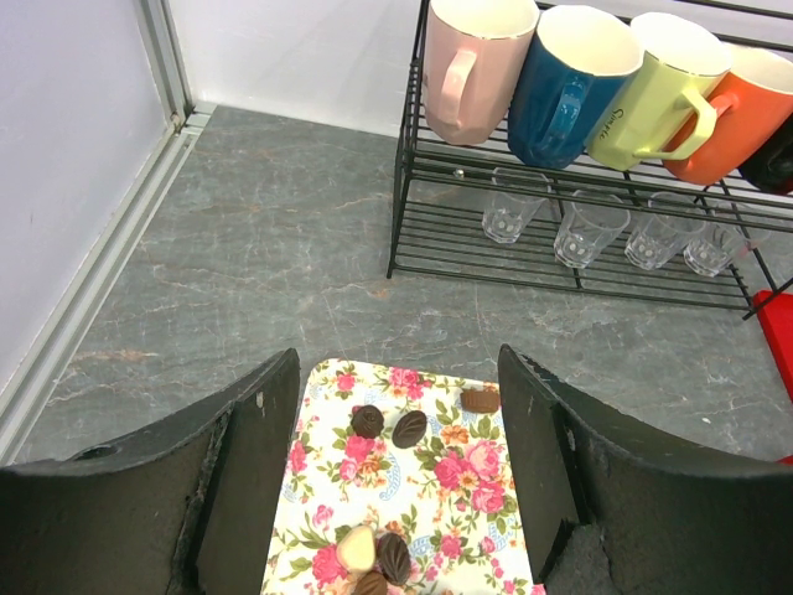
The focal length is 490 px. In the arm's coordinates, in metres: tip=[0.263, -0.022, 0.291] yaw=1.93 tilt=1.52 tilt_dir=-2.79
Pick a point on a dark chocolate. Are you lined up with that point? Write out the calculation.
Dark chocolate: pixel (411, 428)
Spot straight below the gripper: (350, 534)
Gap right in the picture ≈ 0.048 m
Gap up in the picture ≈ 0.087 m
Picture right, in the arm's axes = (cos(yaw), sin(yaw)) = (cos(1.93), sin(1.93)) = (-0.352, 0.936)
Picture up, in the arm's axes = (-sin(yaw), cos(yaw)) = (-0.936, -0.352)
Move = gap right × picture right + gap up × picture up = 0.048 × (-0.352, 0.936) + 0.087 × (-0.936, -0.352) = (-0.098, 0.014) m
New position = tip + move = (0.263, -0.022) + (-0.098, 0.014) = (0.165, -0.008) m
Length of the move = √((-0.098)² + 0.014²) = 0.099 m
Lined up (within 0.02 m)? 0.099 ≥ 0.02, so no
